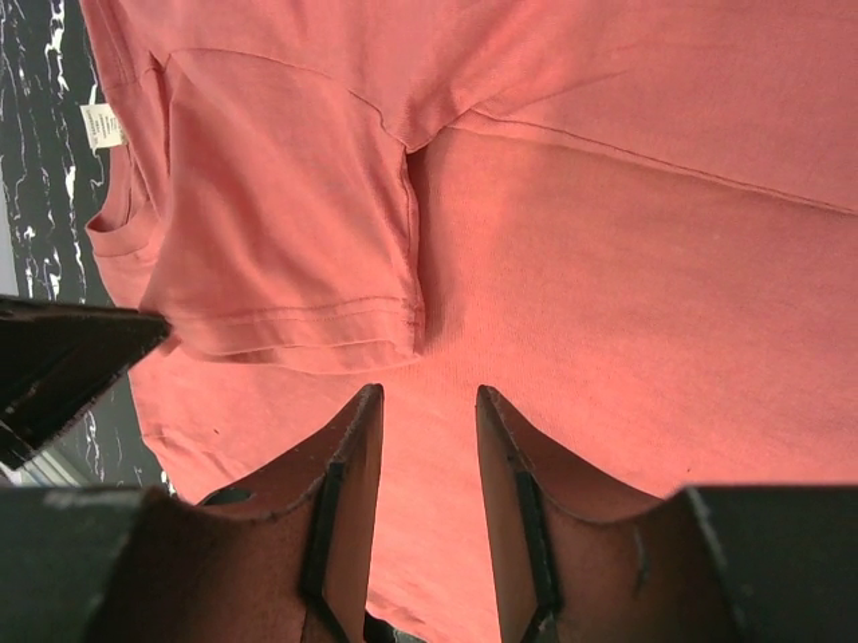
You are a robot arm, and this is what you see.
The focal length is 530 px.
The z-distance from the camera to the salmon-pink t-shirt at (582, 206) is 19.4 cm.
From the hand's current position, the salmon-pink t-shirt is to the right.
